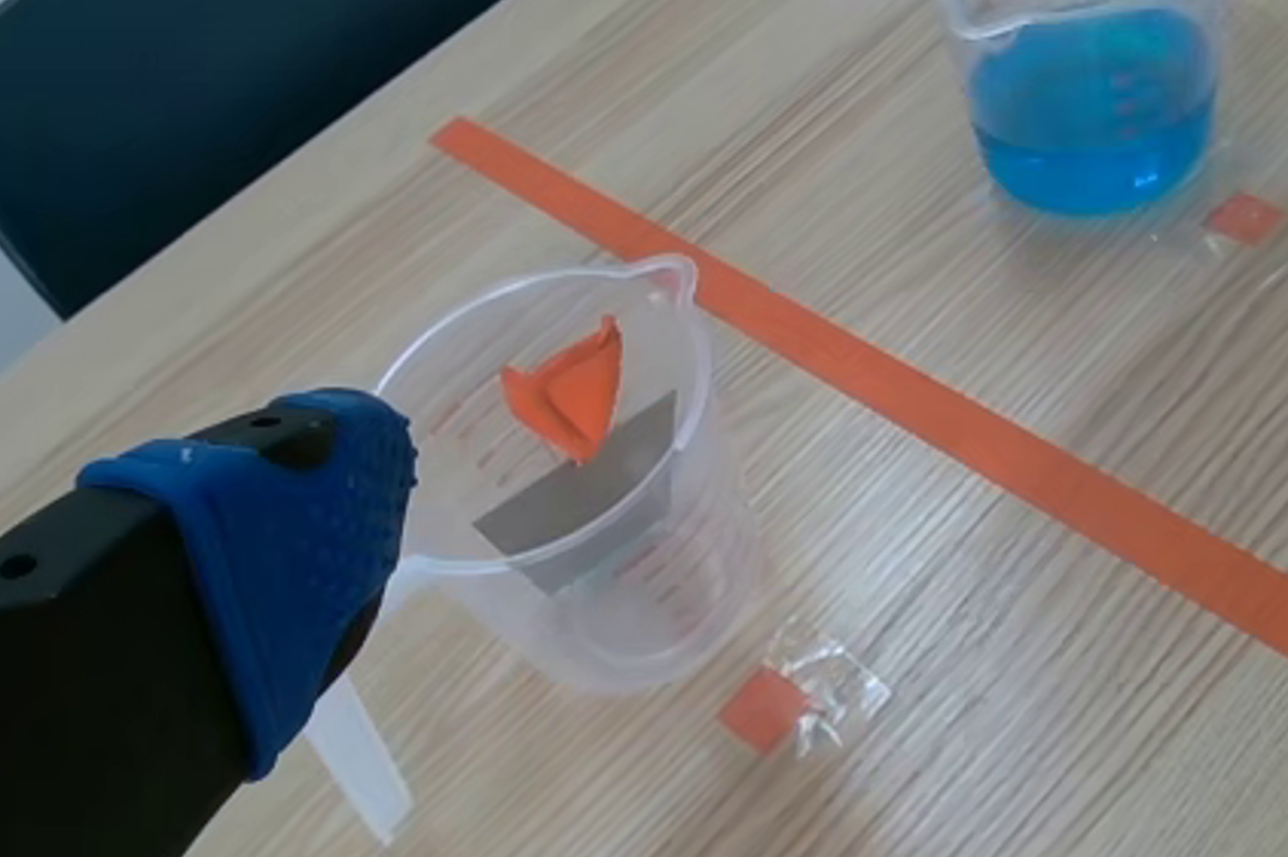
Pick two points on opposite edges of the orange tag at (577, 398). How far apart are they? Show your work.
Real size ~ 2.7 cm
Edge pixels: (525, 425), (621, 377)
Size in pixels = sqrt((621 - 525)**2 + (425 - 377)**2) = 107 px
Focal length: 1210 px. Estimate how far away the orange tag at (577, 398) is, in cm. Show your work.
Depth = focal length * real size / size in pixels = 1210 * 2.7 / 107 = 30.5 cm
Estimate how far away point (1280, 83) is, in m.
0.41
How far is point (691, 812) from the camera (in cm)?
30.5
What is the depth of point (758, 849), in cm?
29.5
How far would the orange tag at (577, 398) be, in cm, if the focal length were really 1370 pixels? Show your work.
Depth = focal length * real size / size in pixels = 1370 * 2.7 / 107 = 34.6 cm
